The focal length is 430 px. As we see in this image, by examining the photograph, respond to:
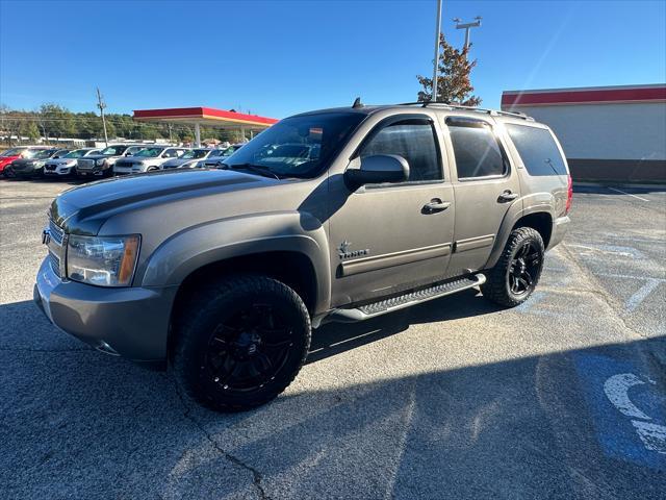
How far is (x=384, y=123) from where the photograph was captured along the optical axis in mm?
3201

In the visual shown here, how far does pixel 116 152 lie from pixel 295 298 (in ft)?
70.4

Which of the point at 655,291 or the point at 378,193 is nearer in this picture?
the point at 378,193

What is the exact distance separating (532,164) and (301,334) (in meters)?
3.12

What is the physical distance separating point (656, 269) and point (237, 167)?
6077 mm

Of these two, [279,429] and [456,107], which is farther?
[456,107]

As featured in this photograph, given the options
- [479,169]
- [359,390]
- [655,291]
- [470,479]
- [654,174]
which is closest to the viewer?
[470,479]

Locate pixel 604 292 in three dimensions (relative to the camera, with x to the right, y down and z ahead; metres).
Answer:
(3.23, 0.50, 5.13)

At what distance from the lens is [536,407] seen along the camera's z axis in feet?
9.20

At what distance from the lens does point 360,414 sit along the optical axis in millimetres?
2703

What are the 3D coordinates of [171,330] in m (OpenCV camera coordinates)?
(-0.93, 0.46, 2.48)

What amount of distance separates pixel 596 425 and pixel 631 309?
8.31 ft

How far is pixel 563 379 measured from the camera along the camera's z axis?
3.16 m

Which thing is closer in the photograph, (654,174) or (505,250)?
(505,250)

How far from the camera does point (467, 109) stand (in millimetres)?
4004

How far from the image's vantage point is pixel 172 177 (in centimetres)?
299

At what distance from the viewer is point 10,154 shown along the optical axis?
68.0 feet

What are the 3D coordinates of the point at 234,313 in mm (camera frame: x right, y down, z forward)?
(-568, 364, 2488)

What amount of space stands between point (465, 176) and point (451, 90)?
82.5 feet

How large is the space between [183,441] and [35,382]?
1.28 m

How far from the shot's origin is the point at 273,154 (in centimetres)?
343

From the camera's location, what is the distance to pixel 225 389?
2.58 m

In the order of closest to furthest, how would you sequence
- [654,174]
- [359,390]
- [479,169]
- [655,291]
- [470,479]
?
[470,479], [359,390], [479,169], [655,291], [654,174]
